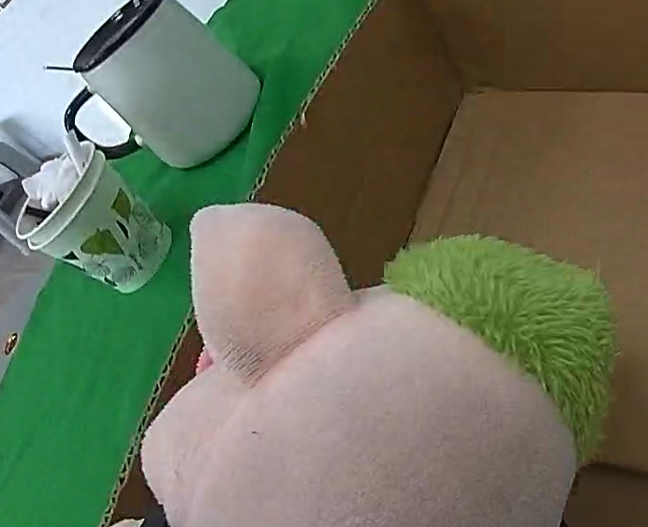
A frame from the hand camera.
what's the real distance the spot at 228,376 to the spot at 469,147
22.9 cm or so.
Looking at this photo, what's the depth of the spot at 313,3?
Its depth is about 58.2 cm.
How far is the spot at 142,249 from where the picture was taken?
Estimated at 39.4 cm.
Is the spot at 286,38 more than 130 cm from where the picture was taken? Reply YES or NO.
NO
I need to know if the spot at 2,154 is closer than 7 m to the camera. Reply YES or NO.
YES
